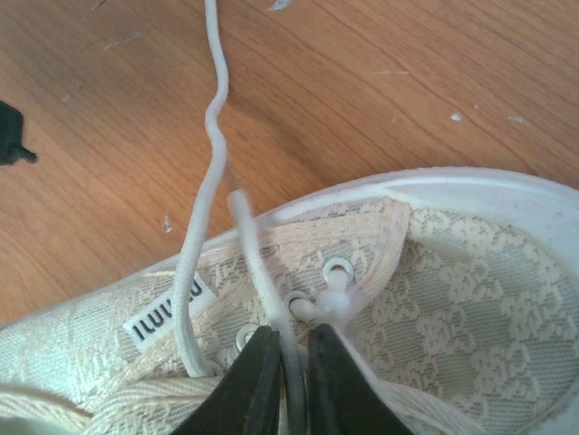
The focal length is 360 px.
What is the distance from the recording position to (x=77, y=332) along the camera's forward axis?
99 mm

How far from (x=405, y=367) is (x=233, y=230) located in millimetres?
68

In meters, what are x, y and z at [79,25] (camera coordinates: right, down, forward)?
(-0.114, -0.104, 0.191)

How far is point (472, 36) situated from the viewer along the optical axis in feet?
0.52

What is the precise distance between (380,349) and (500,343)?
0.03m

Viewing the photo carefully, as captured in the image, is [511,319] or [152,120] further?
[152,120]

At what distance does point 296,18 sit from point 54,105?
0.438 ft

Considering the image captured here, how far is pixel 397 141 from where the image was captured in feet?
0.51

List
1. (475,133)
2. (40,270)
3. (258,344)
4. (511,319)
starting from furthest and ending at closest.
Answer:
(40,270)
(475,133)
(511,319)
(258,344)

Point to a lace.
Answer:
(254,257)

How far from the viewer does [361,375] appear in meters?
0.06

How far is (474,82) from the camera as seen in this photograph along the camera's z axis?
0.509 ft

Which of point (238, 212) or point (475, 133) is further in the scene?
point (475, 133)

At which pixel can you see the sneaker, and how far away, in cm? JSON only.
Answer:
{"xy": [454, 263], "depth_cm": 10.6}

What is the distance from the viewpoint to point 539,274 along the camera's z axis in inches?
3.78

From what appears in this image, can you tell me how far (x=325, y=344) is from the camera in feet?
0.25

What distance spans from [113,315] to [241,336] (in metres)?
0.04

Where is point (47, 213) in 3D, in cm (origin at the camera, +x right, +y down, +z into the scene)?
(-12.0, -0.2, 17.6)

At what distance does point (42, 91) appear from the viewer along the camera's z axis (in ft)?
0.62
